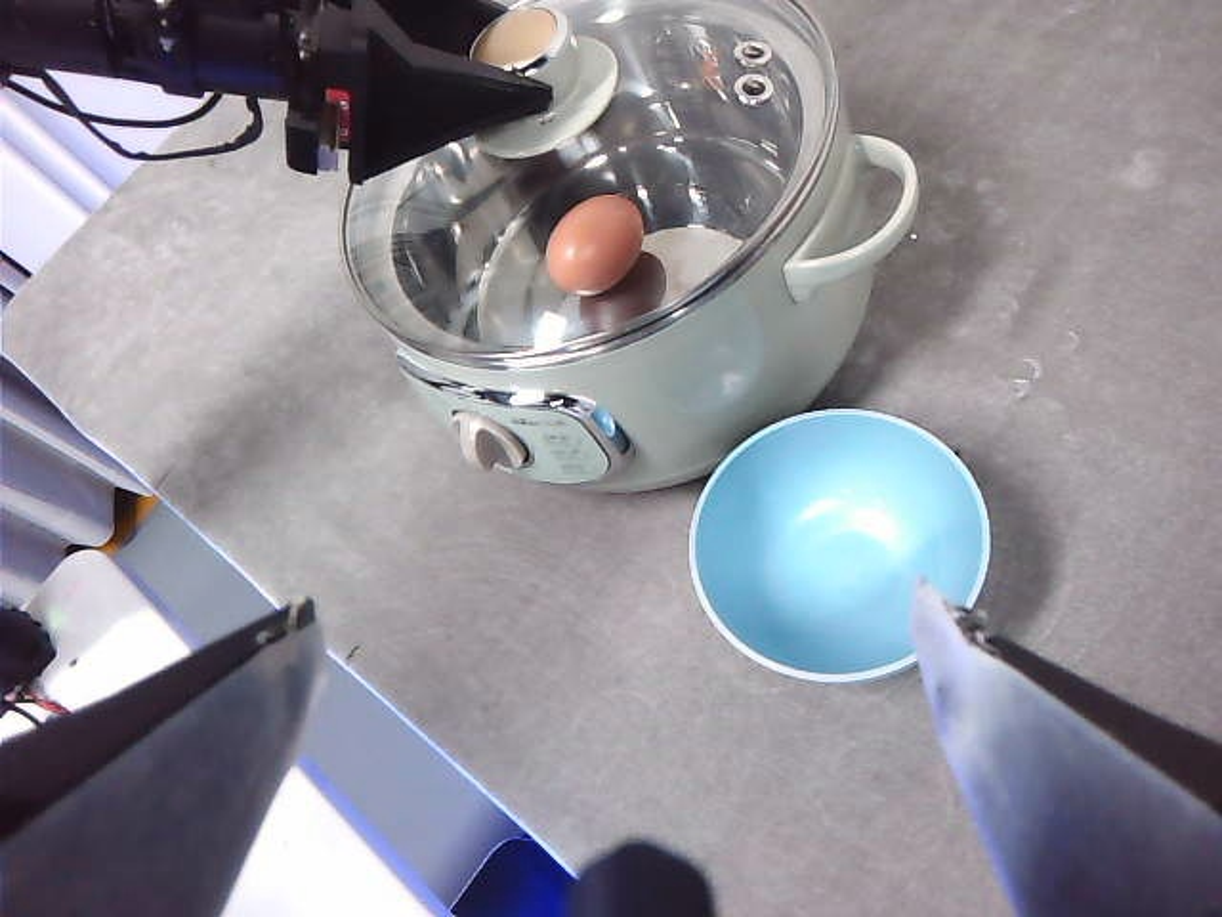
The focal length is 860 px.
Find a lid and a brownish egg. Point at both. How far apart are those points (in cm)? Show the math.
Lid: at (707, 174), depth ≈ 47.7 cm
Brownish egg: at (596, 245), depth ≈ 43.2 cm
Difference in the image plane ≈ 7.8 cm
Depth difference = 47.7 − 43.2 = 4.5 cm
Distance = √(difference in the image plane² + depth difference²) = √(7.8² + 4.5²) = 9.0 cm
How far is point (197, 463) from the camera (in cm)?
57.6
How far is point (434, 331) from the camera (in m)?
0.384
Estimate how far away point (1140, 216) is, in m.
0.434
